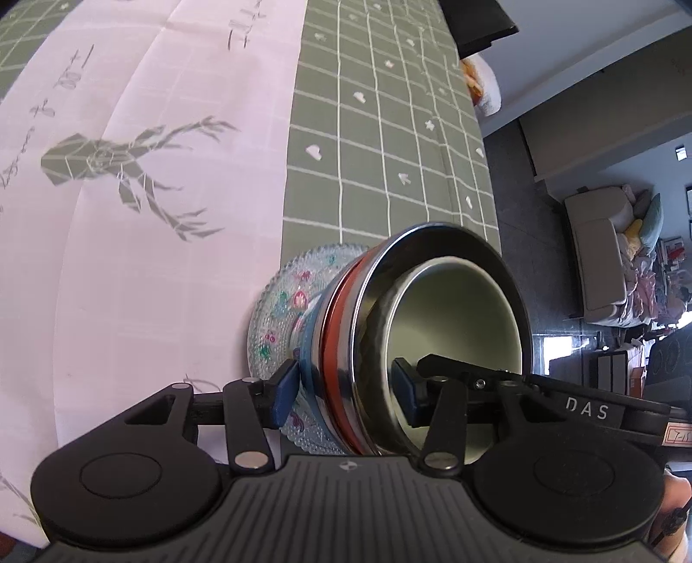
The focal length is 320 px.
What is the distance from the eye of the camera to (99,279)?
0.161 m

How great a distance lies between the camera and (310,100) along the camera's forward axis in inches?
10.75

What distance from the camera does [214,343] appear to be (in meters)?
0.194

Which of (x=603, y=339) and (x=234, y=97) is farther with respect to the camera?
(x=603, y=339)

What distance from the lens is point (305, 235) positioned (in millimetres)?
242

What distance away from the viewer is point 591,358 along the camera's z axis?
2.154 meters

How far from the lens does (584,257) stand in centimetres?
194.4

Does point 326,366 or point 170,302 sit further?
point 170,302

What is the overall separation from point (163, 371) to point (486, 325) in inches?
7.60

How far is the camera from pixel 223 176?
0.714ft

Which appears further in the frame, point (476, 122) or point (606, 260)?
point (606, 260)

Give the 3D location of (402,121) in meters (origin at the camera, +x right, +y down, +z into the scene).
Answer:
(0.063, -0.192, 0.331)

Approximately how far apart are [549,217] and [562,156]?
1.654 feet

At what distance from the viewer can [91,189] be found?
0.540 ft

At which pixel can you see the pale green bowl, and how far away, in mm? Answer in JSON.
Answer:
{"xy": [454, 321], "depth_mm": 170}

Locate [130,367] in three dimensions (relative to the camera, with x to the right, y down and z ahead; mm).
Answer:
(-134, 48, 163)

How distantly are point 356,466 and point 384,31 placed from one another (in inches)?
20.96

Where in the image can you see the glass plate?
(281, 303)

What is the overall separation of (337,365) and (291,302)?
3.87 inches
